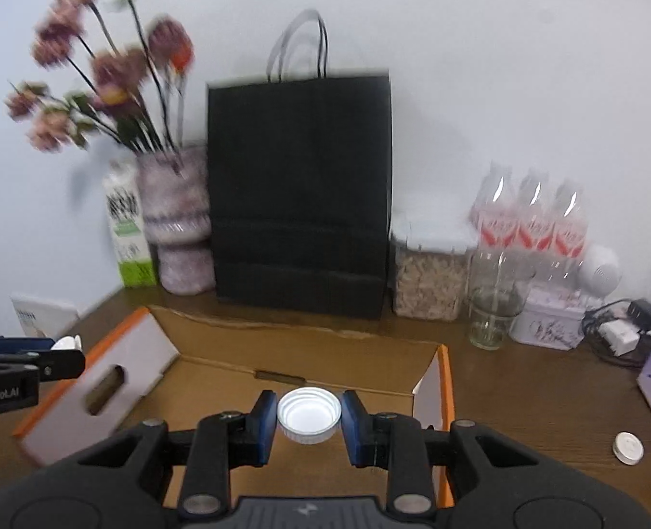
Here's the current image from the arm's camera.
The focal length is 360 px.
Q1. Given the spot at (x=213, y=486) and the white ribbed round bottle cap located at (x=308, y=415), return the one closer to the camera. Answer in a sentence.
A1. Between the spot at (x=213, y=486) and the white ribbed round bottle cap located at (x=308, y=415), the one that comes first in depth is the spot at (x=213, y=486).

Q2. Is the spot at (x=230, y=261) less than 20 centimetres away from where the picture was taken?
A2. no

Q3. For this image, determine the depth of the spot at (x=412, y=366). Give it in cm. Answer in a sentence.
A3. The spot at (x=412, y=366) lies at roughly 33.6 centimetres from the camera.

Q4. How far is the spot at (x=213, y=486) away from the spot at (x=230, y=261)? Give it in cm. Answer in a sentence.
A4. distance from the spot at (x=213, y=486) to the spot at (x=230, y=261) is roughly 48.3 centimetres

